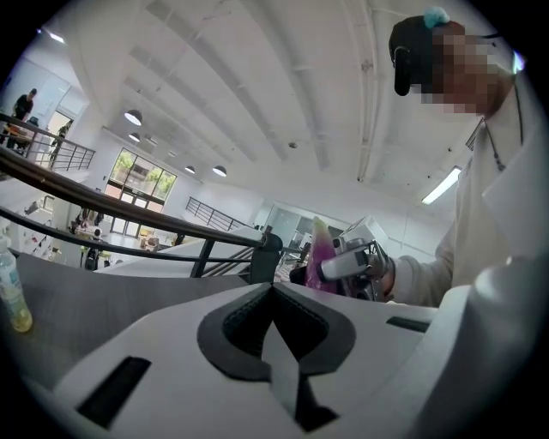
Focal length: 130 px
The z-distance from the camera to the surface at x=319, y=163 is 3.48 metres.
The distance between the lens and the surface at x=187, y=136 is 4.44 metres.
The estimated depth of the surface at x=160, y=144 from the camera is 4.42 metres.
